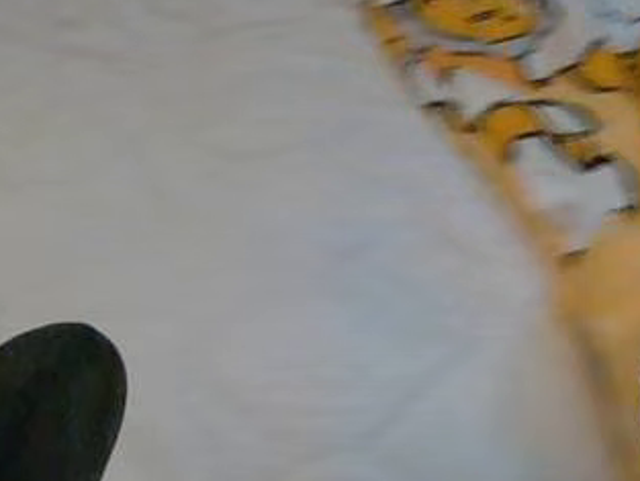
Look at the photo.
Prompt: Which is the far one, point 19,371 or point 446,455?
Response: point 446,455

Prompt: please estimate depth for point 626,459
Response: around 35.6 cm

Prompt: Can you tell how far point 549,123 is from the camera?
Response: around 55.4 cm

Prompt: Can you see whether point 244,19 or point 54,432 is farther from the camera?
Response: point 244,19

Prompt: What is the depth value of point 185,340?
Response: around 44.9 cm

